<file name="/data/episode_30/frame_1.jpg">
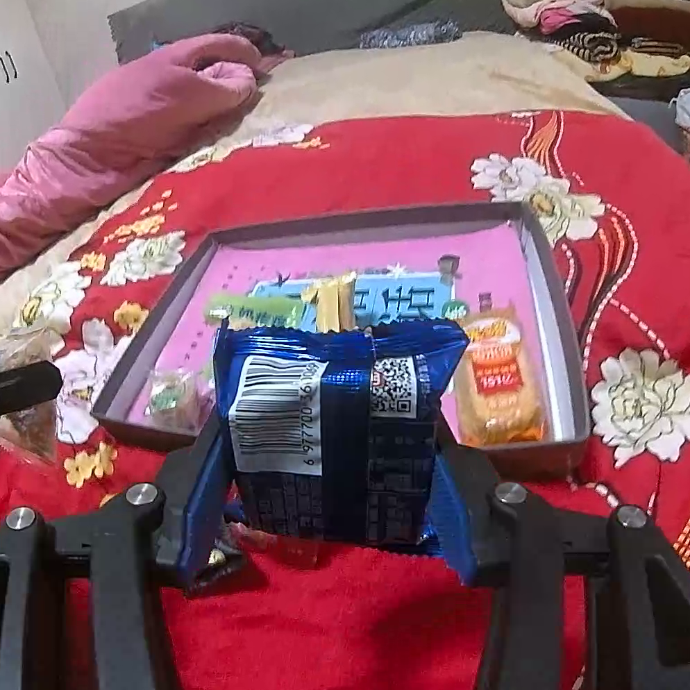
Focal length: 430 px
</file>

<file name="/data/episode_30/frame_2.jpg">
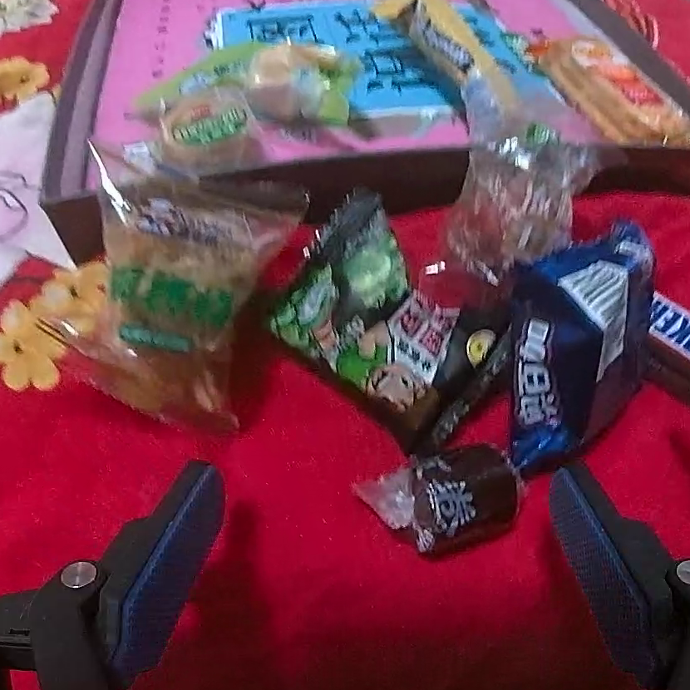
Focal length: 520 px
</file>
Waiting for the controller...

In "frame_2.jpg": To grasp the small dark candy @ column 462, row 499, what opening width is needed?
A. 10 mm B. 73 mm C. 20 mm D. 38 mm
D
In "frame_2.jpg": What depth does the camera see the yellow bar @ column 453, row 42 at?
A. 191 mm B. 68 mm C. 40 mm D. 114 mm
A
